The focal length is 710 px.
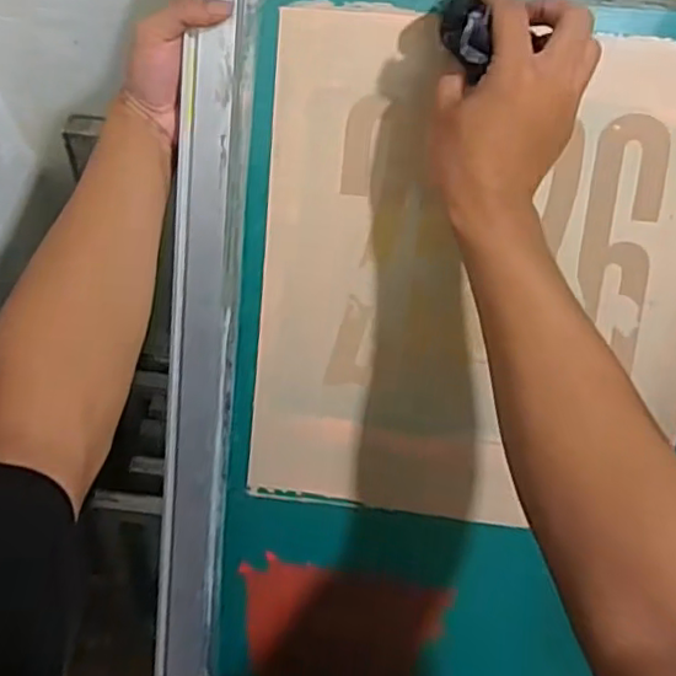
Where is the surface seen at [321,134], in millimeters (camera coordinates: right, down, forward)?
(-12, -145, 480)

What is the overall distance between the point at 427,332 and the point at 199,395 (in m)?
0.18

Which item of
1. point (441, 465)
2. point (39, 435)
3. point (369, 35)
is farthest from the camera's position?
point (441, 465)

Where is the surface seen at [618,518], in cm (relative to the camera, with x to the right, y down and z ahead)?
(13.1, 7.8, 37.1)

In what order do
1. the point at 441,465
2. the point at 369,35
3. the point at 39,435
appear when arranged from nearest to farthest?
the point at 39,435
the point at 369,35
the point at 441,465

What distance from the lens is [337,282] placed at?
527 mm

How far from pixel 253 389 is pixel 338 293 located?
0.332 ft

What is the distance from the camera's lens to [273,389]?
56.4 centimetres

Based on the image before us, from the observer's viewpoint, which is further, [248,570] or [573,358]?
[248,570]

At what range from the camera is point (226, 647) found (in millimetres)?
645

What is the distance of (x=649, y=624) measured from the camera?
0.36m

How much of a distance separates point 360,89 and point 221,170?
11.2cm

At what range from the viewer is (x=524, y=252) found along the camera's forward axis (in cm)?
40.5

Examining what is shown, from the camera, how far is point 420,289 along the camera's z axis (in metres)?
0.53

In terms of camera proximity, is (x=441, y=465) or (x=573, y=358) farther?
(x=441, y=465)

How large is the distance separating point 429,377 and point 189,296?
18.6cm

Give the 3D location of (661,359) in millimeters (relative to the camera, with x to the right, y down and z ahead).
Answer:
(232, 8, 543)

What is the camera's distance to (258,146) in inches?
19.10

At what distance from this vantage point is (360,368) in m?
0.55

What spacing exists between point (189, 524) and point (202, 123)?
0.32m

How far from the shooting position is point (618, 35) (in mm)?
452

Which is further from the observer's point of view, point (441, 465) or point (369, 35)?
point (441, 465)

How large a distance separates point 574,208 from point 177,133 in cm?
28.4
